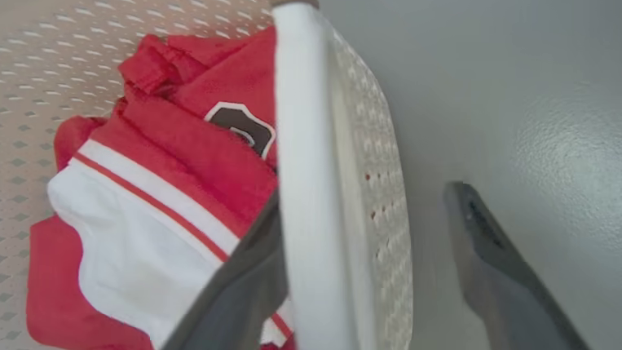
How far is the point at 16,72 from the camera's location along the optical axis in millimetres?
224

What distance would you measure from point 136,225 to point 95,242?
0.117 feet

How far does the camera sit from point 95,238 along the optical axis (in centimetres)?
20.9

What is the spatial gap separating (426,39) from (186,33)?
0.117m

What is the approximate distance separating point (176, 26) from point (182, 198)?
7.8 centimetres

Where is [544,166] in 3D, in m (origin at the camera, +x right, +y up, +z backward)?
(0.110, 0.004, -0.175)

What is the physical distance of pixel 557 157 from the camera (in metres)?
0.172

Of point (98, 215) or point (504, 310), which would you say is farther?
point (98, 215)

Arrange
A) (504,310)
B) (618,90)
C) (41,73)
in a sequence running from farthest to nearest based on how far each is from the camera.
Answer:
1. (41,73)
2. (618,90)
3. (504,310)

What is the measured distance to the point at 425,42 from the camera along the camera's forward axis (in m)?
0.194

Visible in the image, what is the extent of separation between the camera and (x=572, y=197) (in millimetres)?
170

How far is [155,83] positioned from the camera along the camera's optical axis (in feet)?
0.653

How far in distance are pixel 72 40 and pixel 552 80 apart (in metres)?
0.233

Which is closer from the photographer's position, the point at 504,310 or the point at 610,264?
the point at 504,310

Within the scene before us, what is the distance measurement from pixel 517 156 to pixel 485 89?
0.119ft

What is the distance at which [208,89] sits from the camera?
192mm

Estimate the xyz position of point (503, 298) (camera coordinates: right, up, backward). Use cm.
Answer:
(3.7, -2.4, -7.2)

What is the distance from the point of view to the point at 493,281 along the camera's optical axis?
7.5cm

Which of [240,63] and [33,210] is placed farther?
[33,210]

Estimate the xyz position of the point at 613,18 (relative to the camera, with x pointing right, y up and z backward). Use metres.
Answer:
(0.137, 0.071, -0.161)

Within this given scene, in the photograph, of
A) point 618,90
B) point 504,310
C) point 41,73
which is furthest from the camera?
point 41,73

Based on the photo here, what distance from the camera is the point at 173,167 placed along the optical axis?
188 millimetres
